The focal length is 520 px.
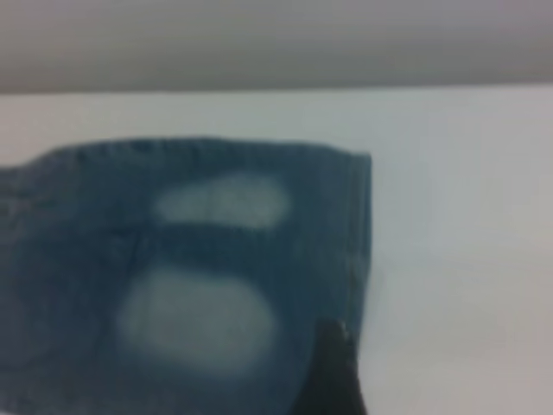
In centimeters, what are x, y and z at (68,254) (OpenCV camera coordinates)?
(-22.8, 4.8, 59.5)

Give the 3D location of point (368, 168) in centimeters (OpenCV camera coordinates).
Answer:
(11.9, -5.4, 64.5)

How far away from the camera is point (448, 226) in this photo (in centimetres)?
59.0

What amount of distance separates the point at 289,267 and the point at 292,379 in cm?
11.6

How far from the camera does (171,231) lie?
59.2 centimetres

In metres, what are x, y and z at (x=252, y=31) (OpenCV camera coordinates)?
(-0.028, -0.267, 0.779)

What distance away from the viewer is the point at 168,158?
67.6cm

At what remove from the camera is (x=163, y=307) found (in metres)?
0.538

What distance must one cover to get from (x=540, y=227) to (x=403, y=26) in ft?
1.118

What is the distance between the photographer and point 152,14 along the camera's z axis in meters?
0.781

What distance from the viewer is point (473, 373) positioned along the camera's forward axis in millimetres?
489

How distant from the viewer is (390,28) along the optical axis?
0.746 metres

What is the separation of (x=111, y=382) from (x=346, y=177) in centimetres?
34.0

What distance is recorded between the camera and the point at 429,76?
795 mm

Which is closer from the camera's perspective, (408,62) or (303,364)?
(303,364)

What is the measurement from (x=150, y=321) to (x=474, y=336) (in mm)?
318

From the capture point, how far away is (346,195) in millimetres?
611

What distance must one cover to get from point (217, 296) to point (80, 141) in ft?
1.176

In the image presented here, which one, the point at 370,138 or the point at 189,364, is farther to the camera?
the point at 370,138

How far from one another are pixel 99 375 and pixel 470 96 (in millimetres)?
570

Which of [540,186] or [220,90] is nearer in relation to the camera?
[540,186]
